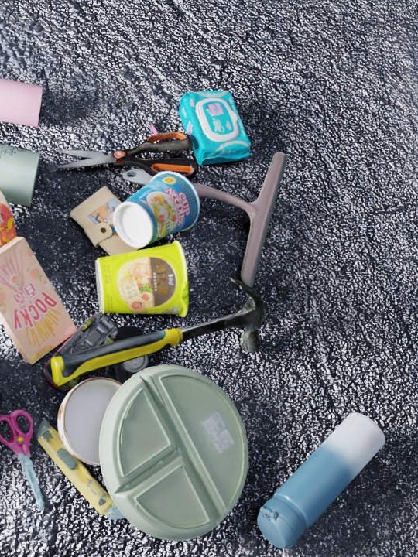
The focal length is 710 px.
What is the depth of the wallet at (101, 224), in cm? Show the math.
Edges: (89, 196), (132, 251)
True size across the view ≈ 10.8 cm
Apparent size = √((132 - 89)² + (251 - 196)²) = 70 px
Depth = focal length · true size / apparent size = 710 · 10.8 / 70 = 109.5 cm
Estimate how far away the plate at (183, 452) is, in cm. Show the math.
Edges: (173, 365), (173, 540)
True size across the view ≈ 23.2 cm
Apparent size = 540 - 365 = 175 px
Depth = focal length · true size / apparent size = 710 · 23.2 / 175 = 94.1 cm
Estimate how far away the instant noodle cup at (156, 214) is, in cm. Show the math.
Edges: (114, 230), (195, 190)
True size across the view ≈ 13.4 cm
Apparent size = √((195 - 114)² + (230 - 190)²) = 90 px
Depth = focal length · true size / apparent size = 710 · 13.4 / 90 = 105.7 cm
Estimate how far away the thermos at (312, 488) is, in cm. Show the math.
Edges: (373, 420), (266, 539)
True size across the view ≈ 22.1 cm
Apparent size = √((373 - 266)² + (539 - 420)²) = 160 px
Depth = focal length · true size / apparent size = 710 · 22.1 / 160 = 98.1 cm
